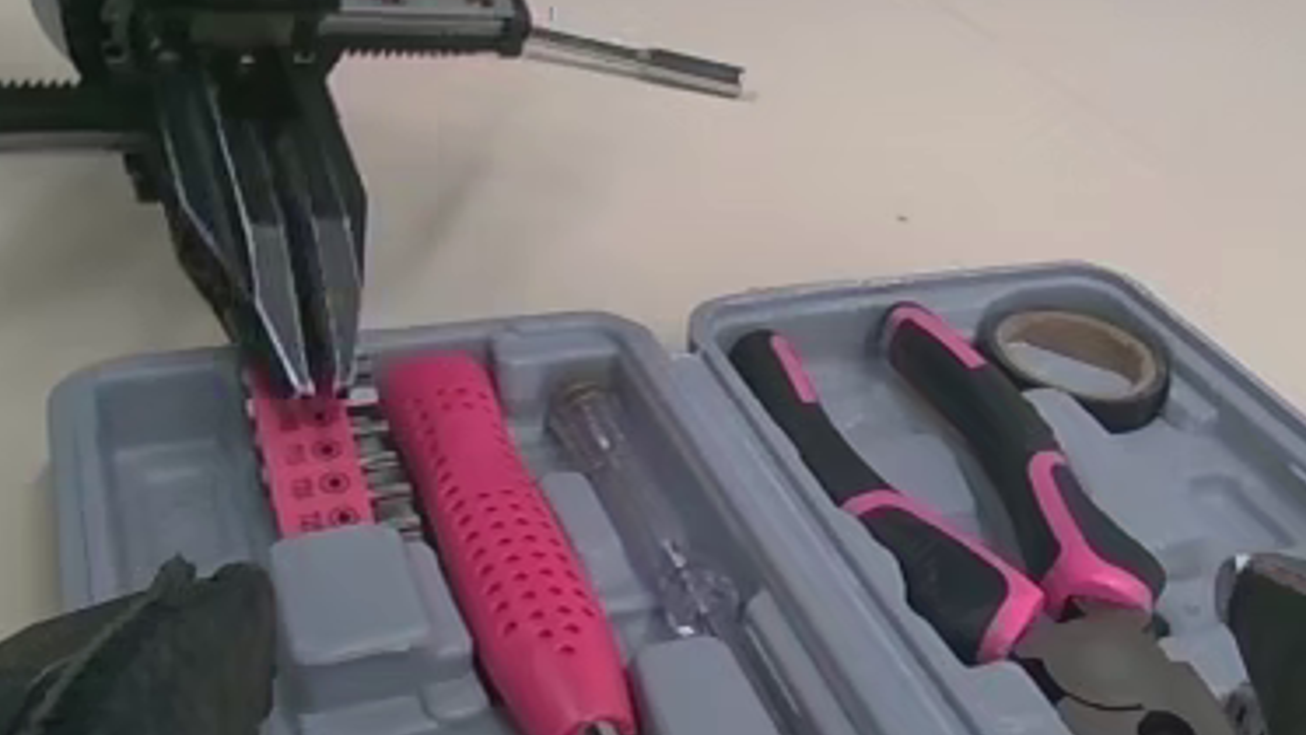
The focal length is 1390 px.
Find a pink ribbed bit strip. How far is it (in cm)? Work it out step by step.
Position in the image: (316, 477)
Endpoints: (261, 458), (354, 439)
Apparent span = sqrt((354 - 261)**2 + (458 - 439)**2) = 95 px
Physical span ~ 1.7 cm
Distance = focal length * physical span / apparent span = 1390 * 1.7 / 95 = 24.9 cm
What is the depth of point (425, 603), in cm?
22.4
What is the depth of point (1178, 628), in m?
0.25
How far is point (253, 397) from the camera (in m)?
0.26
